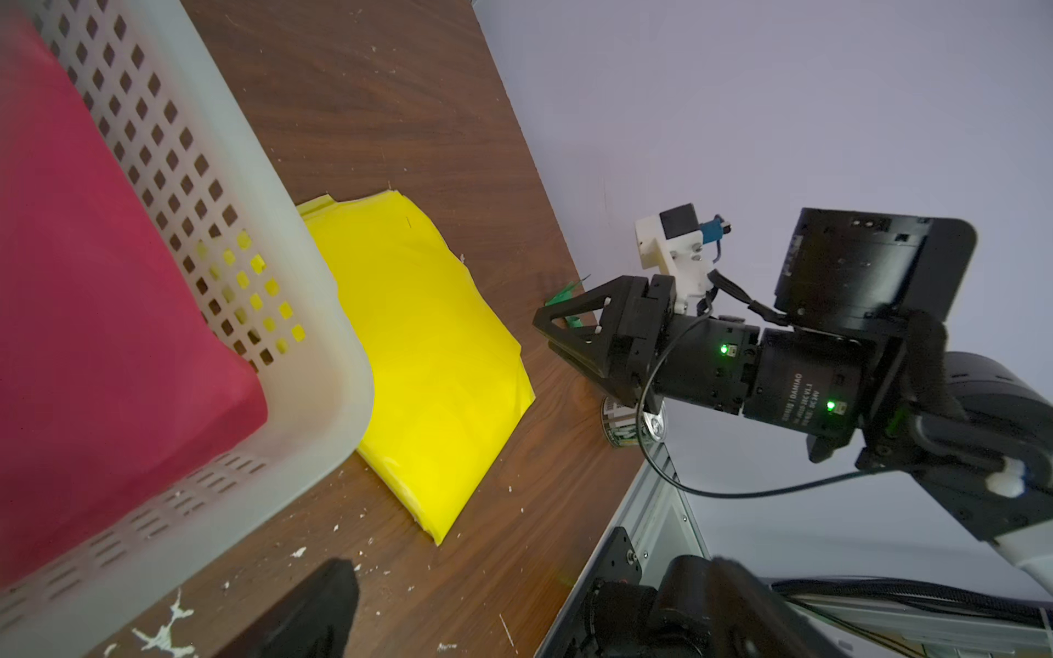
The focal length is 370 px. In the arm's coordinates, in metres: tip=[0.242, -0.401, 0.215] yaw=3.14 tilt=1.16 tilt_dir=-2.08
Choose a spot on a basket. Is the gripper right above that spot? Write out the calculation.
Basket: pixel (319, 319)
Spot straight below the gripper: (277, 551)
Error right in the image: about -0.039 m, after correcting for the viewing angle (in raw pixels, the point is right of the landing spot)
Error up in the image: about 0.083 m
Image right, in the arm's axes = (cos(yaw), sin(yaw)) = (cos(3.14), sin(3.14)) = (-1.000, 0.002)
Image up, in the arm's axes = (-sin(yaw), cos(yaw)) = (-0.002, -1.000)
Move = error right * image right + error up * image up = -0.039 * (-1.000, 0.002) + 0.083 * (-0.002, -1.000) = (0.039, -0.083) m
Target = tip + move = (0.242, -0.401) + (0.039, -0.083) = (0.281, -0.484) m
Length of the move = sqrt(0.039^2 + (-0.083)^2) = 0.092 m
Lined up (within 0.02 m)? 0.092 >= 0.02, so no
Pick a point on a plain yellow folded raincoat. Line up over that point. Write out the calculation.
Plain yellow folded raincoat: pixel (420, 352)
Spot straight below the gripper: (277, 551)
Error right in the image: about 0.065 m
Error up in the image: about 0.135 m
Image right, in the arm's axes = (cos(yaw), sin(yaw)) = (cos(3.14), sin(3.14)) = (-1.000, 0.002)
Image up, in the arm's axes = (-sin(yaw), cos(yaw)) = (-0.002, -1.000)
Move = error right * image right + error up * image up = 0.065 * (-1.000, 0.002) + 0.135 * (-0.002, -1.000) = (-0.065, -0.135) m
Target = tip + move = (0.242, -0.401) + (-0.065, -0.135) = (0.177, -0.536) m
Length of the move = sqrt((-0.065)^2 + (-0.135)^2) = 0.150 m
Lined up before the move (within 0.02 m)? 0.150 >= 0.02, so no
